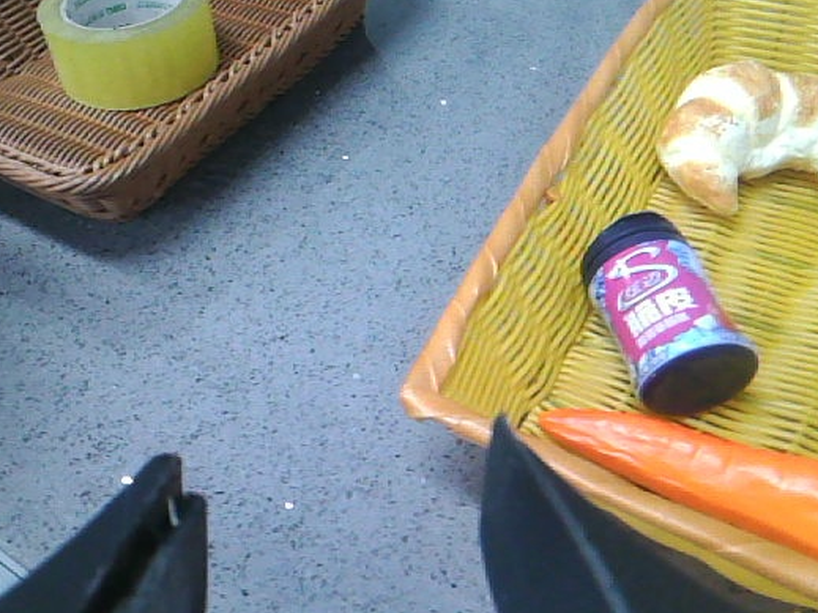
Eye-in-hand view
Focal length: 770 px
- Moving your eyes upward from the bottom of the picture, which do you hit first: the dark jar or the carrot?
- The carrot.
- Which side border of the image, left or right, has more space between it and the carrot?
- Left.
- If the image were cropped to keep only x >= width / 2, would the dark jar be cut out?
- No.
- Suppose I mirror this picture across its horizontal axis. Would the carrot then appear on the left or right?
- Right.
- Someone directly behind the camera, looking where it looks, wants to face the dark jar. Should they turn left or right?
- Right.
